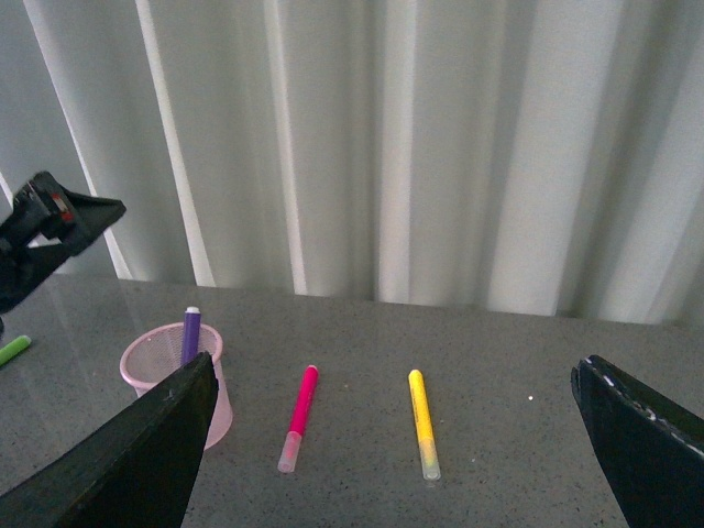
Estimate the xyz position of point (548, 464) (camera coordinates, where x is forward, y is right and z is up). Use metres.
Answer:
(0.407, 0.184, -0.183)

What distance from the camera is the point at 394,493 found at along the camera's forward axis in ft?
1.27

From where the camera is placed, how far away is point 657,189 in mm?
517

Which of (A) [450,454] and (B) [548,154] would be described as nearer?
(A) [450,454]

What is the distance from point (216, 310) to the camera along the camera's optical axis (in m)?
0.65

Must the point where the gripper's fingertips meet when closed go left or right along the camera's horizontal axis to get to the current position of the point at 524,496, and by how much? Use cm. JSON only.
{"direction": "right", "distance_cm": 14.3}

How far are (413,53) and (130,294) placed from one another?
54.5 centimetres

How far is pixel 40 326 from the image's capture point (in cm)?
61.9

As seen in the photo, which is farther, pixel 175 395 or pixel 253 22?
pixel 253 22

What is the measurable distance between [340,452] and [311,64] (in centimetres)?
43.2

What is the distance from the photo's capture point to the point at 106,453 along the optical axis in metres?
0.07

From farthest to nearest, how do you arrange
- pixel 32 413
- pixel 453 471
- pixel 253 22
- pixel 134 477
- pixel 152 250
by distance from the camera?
pixel 152 250 > pixel 253 22 > pixel 32 413 > pixel 453 471 > pixel 134 477

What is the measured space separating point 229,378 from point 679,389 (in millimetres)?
514

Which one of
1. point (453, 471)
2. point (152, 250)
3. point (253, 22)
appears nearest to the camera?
point (453, 471)

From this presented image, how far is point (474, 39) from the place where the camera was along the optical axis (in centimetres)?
48.0

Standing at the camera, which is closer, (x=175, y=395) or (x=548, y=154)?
(x=175, y=395)

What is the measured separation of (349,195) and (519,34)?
0.28 metres

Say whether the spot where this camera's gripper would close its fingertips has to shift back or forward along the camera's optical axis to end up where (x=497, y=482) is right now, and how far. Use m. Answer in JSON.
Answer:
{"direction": "forward", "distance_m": 0.293}

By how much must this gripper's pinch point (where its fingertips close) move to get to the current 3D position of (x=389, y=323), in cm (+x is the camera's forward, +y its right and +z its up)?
(51.1, 4.5, -5.3)

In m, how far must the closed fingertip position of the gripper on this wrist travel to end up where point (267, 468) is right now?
0.36

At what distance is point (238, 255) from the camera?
2.291ft

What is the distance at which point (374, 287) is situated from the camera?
68.7cm

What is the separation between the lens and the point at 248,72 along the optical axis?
575 millimetres

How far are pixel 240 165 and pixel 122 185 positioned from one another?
0.604ft

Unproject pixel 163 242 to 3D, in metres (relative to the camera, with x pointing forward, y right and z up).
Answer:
(0.723, -0.313, 0.045)

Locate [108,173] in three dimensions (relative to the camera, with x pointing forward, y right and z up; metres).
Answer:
(0.633, -0.355, 0.140)

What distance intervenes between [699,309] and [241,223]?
0.67 metres
